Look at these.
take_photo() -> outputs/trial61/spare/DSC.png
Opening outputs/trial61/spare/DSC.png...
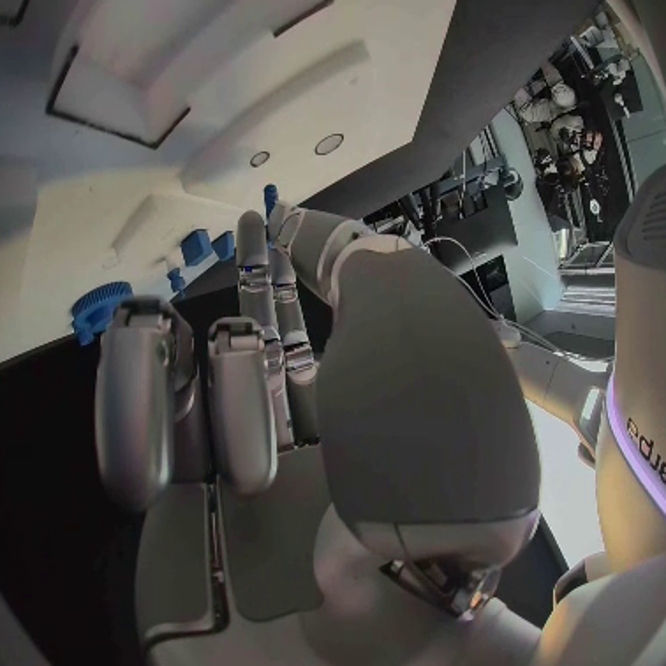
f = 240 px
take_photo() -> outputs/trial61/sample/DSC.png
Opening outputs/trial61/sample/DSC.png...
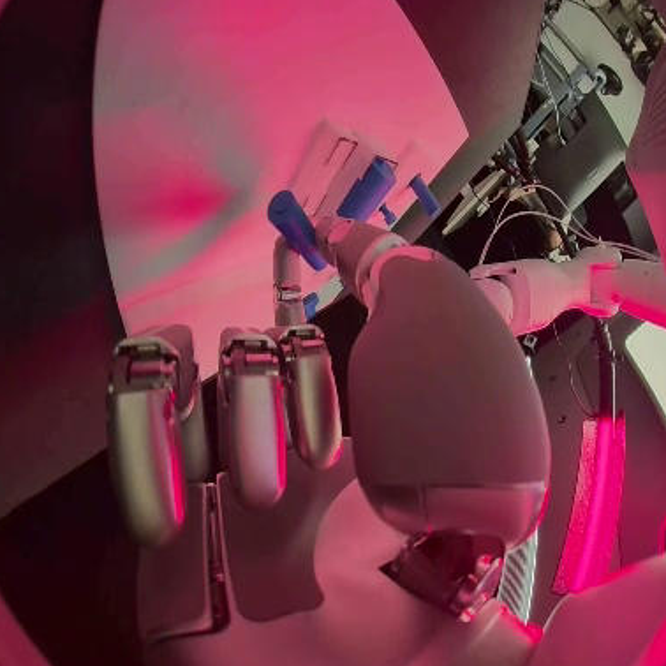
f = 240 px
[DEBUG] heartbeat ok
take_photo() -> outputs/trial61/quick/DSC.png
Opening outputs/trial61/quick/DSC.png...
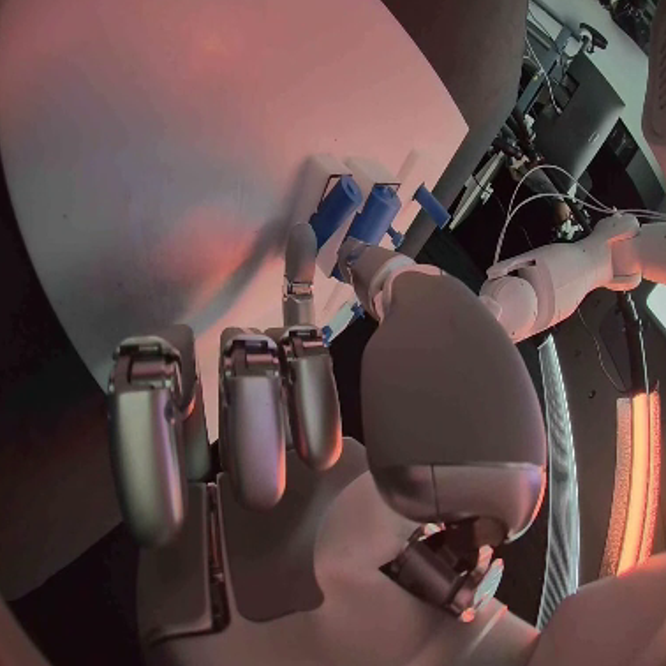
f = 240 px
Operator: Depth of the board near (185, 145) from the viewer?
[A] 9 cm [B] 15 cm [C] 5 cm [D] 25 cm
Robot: C
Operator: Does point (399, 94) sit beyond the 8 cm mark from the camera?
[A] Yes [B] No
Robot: A
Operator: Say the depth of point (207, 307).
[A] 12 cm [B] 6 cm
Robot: A
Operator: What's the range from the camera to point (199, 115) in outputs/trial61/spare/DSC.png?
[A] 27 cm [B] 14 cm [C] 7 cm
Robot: C
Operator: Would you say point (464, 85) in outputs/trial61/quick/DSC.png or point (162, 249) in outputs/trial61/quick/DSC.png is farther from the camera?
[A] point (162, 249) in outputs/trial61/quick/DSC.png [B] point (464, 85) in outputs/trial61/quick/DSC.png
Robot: B
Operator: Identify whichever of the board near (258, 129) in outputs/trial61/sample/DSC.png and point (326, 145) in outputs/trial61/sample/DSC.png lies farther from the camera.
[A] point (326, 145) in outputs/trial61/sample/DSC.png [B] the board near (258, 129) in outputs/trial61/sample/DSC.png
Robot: A
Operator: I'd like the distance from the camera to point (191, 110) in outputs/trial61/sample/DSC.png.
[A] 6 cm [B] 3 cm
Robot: A
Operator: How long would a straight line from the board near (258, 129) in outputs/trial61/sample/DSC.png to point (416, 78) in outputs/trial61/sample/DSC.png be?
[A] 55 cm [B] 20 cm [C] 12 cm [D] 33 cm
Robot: C
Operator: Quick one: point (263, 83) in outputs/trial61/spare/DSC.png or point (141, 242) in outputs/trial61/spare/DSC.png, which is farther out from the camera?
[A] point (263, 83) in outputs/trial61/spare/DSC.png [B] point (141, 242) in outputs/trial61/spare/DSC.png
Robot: B
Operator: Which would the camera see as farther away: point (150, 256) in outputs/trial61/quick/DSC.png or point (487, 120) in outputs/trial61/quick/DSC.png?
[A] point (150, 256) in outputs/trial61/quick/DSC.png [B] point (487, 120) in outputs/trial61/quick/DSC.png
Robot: B
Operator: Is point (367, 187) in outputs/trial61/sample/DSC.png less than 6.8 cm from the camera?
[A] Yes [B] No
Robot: B
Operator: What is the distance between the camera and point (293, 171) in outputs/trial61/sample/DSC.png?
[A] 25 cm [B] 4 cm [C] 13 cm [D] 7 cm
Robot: C
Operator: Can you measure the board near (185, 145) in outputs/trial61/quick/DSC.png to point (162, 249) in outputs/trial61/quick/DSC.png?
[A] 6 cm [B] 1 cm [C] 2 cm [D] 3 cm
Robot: D
